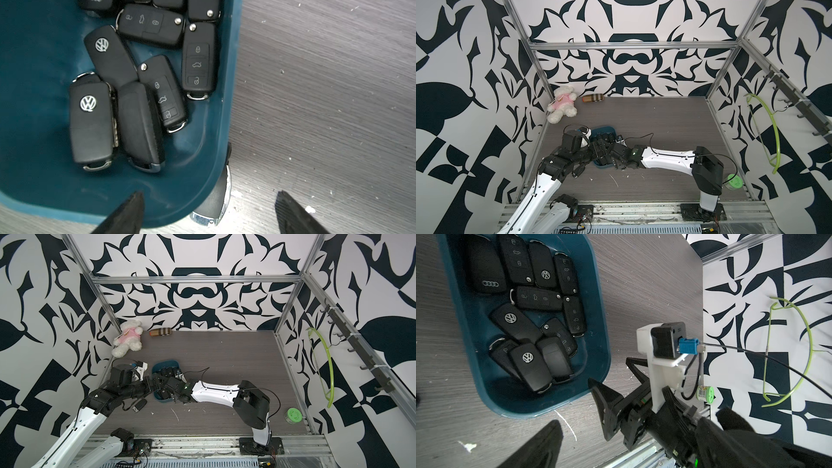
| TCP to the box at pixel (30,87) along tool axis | 0.049 m. |
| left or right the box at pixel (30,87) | Left. |
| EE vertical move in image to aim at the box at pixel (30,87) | Up. |
